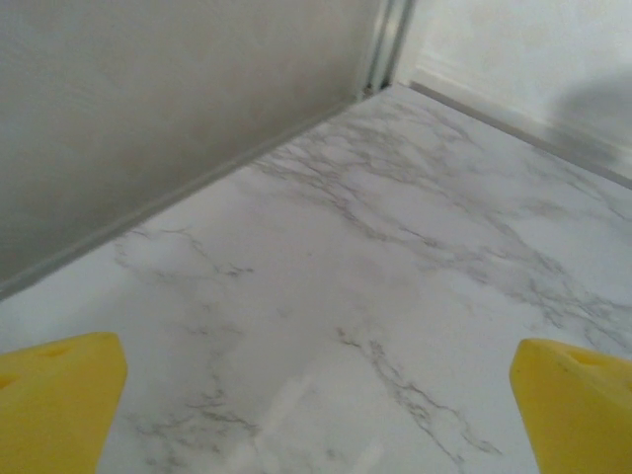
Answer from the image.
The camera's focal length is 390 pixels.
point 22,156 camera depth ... 22 cm
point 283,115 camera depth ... 40 cm
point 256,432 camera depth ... 17 cm
